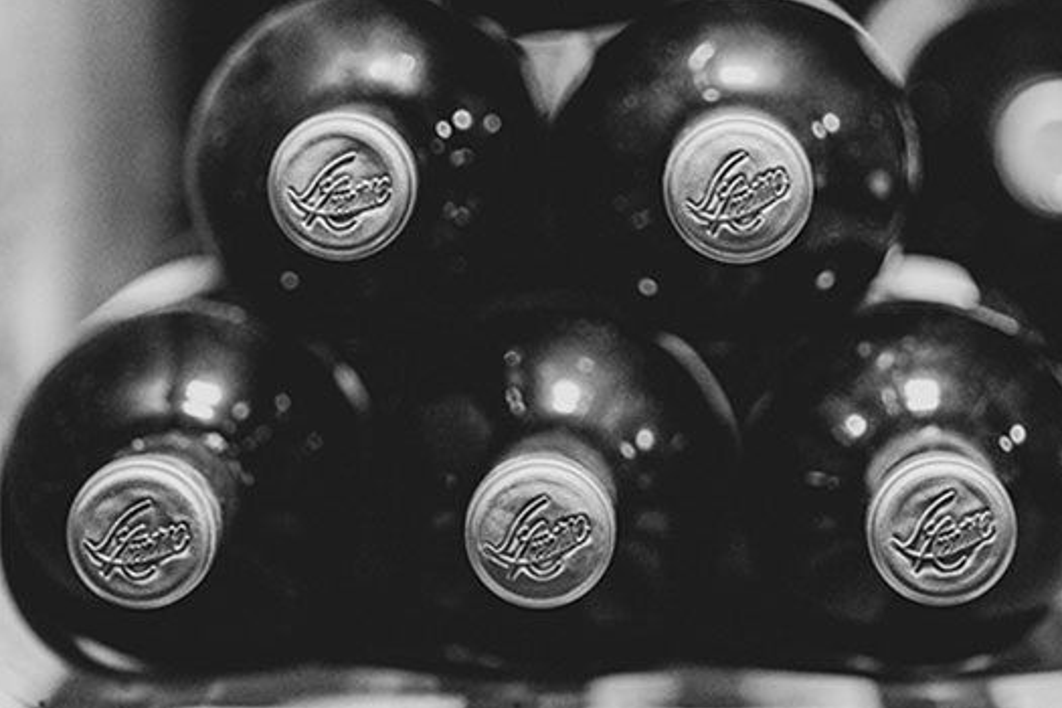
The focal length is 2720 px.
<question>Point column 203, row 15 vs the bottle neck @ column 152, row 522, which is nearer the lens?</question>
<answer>The bottle neck @ column 152, row 522 is nearer the lens.</answer>
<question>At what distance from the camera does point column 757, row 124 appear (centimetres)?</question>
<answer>48.2 centimetres or so.</answer>
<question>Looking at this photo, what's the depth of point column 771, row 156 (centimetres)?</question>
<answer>Looks like 48.1 centimetres.</answer>
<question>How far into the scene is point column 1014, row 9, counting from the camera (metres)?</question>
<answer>0.628 metres or so.</answer>
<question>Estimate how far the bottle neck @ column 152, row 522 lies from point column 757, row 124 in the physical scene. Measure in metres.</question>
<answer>Straight line: 0.128 metres.</answer>
